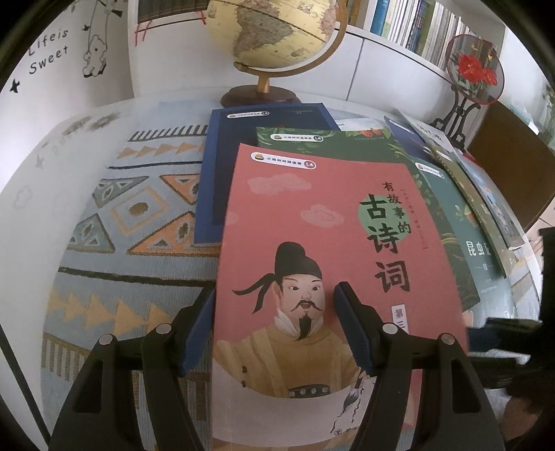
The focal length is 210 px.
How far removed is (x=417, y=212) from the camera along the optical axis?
15.6 centimetres

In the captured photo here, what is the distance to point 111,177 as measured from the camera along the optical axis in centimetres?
17.9

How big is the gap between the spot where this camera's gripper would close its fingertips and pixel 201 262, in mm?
53

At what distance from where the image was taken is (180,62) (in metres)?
0.310

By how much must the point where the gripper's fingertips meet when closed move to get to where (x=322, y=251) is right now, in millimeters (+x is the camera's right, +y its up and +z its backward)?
(30, 22, -4)

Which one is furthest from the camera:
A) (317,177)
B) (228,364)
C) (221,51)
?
(221,51)

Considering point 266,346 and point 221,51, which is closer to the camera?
point 266,346

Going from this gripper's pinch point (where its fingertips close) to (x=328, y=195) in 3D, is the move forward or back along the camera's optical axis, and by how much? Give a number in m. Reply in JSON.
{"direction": "forward", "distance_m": 0.028}

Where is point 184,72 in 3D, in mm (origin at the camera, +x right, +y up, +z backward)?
(-195, 339, -331)

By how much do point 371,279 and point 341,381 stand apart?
0.067 metres

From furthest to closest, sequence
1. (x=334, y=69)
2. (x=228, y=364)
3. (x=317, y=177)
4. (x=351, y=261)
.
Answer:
(x=334, y=69) > (x=317, y=177) > (x=351, y=261) > (x=228, y=364)

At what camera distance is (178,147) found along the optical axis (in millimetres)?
217

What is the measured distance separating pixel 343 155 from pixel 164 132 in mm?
227

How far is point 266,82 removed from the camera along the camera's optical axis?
0.963ft

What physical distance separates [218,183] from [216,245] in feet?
0.203

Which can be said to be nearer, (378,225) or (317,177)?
(378,225)

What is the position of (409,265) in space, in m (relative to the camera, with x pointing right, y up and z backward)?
(0.098, -0.025, -0.132)

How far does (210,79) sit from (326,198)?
0.402 m

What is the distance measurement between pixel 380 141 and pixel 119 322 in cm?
29.1

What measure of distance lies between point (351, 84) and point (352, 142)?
325 millimetres

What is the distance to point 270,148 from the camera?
0.614 feet

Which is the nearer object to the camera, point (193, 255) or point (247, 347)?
point (247, 347)

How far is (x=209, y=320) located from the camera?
0.097m

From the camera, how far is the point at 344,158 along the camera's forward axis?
184 millimetres

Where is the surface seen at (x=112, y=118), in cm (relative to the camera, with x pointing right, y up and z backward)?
(-31.7, 21.9, -28.0)

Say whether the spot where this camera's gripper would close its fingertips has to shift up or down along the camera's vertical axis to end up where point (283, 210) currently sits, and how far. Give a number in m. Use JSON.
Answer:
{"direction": "up", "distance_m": 0.049}

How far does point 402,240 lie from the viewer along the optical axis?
0.142 m
